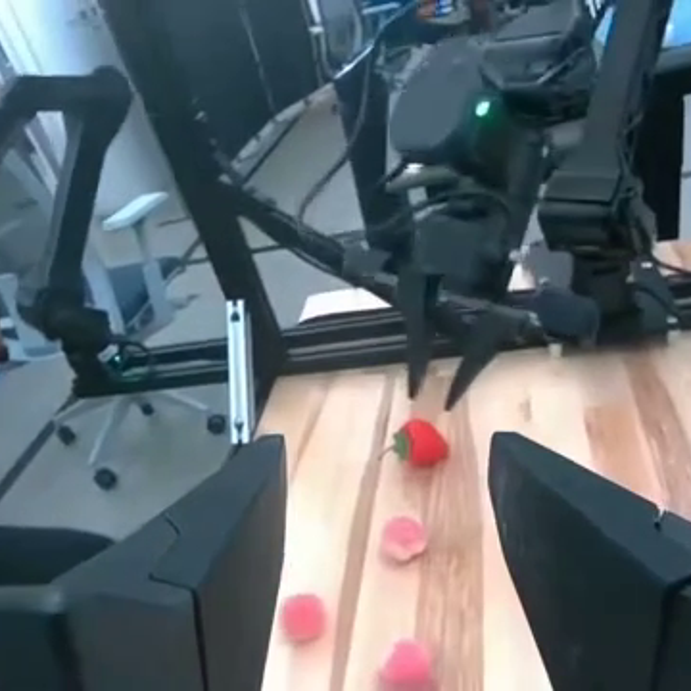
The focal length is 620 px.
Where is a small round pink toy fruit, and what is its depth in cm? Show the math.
Position in the image: (304, 615)
Endpoints: (304, 594), (304, 642)
Size in the image = 642 - 594 = 48 px
True size ≈ 3.2 cm
Depth = focal length · true size / size in the image = 620 · 3.2 / 48 = 41.3 cm
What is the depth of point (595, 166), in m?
0.486
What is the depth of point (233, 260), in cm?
64.6
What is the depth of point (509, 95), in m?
0.393
